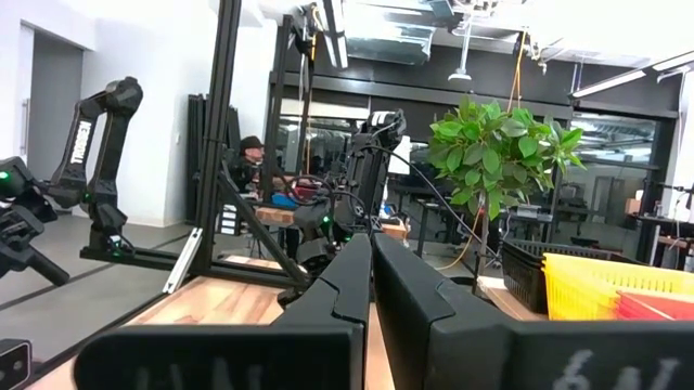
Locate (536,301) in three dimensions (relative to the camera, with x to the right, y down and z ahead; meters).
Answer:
(0.212, 0.118, 0.391)

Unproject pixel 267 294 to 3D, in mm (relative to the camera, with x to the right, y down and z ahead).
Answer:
(-159, 205, 733)

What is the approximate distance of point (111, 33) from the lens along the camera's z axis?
13.337 ft

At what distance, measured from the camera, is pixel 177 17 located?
4.116 metres

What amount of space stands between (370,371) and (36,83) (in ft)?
15.536

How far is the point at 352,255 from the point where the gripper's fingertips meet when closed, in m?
0.022

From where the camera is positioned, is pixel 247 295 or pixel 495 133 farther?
pixel 247 295

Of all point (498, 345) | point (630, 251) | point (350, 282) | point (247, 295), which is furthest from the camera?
point (630, 251)

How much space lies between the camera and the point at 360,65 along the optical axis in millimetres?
4590

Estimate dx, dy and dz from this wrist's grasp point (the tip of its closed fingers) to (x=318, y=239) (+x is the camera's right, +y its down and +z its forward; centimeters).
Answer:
(-5.3, 5.5, 47.3)

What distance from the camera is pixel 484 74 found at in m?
4.638

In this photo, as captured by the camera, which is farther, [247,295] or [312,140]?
[312,140]

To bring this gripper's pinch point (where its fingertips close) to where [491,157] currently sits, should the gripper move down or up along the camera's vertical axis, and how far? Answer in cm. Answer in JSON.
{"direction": "up", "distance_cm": 7.4}

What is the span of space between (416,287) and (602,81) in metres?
5.840

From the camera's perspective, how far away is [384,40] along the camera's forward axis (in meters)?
4.181

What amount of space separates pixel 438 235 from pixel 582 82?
111.92 inches

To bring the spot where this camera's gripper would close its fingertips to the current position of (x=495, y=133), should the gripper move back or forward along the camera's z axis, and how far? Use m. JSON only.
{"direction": "forward", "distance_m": 0.420}

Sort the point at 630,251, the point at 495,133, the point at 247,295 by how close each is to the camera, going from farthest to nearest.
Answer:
the point at 630,251
the point at 247,295
the point at 495,133

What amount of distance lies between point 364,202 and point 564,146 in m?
0.363

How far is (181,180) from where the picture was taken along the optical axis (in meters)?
4.417

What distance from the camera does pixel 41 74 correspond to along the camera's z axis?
145.68 inches

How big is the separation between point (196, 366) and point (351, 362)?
16 mm

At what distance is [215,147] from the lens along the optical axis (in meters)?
0.768

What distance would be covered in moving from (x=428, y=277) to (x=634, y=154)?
18.767 feet

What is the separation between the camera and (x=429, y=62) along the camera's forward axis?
181.27 inches

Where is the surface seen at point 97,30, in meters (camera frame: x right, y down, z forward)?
(-2.848, -1.887, 4.057)

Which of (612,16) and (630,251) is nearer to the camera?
(612,16)
